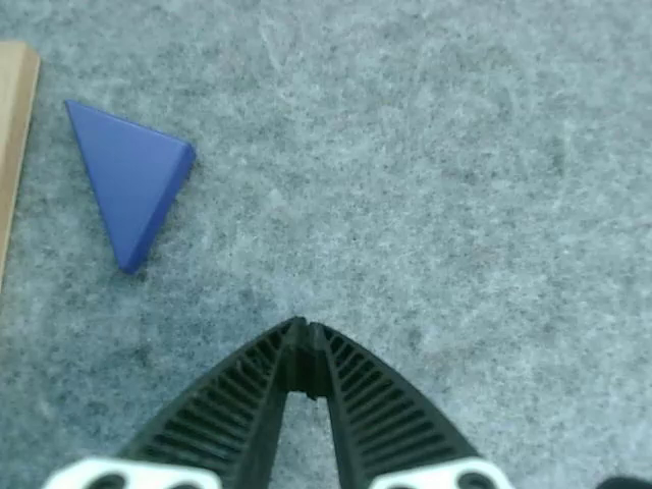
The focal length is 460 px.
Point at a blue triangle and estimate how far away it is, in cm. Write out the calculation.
Pixel: (137, 165)
Edges: (93, 188), (194, 155)
Size in the image = √((194 - 93)² + (188 - 155)²) = 106 px
True size ≈ 3.3 cm
Distance = focal length · true size / size in the image = 460 · 3.3 / 106 = 14.3 cm
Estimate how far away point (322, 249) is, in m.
0.150
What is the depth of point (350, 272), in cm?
14.7
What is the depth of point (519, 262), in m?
0.147
